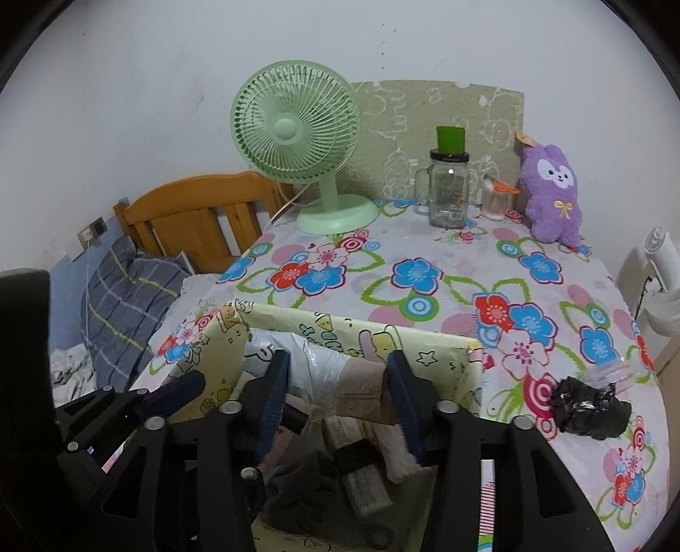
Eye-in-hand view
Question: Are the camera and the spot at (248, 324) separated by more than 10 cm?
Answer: Yes.

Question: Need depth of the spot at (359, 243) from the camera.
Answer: Looks like 44.9 cm.

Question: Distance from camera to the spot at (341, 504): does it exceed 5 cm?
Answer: Yes.

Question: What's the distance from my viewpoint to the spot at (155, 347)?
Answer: Around 46.1 cm.

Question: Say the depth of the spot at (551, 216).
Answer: About 34.9 cm from the camera.

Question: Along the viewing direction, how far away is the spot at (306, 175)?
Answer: Approximately 40.6 cm.

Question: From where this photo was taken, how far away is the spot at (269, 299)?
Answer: It's about 36.5 cm away.

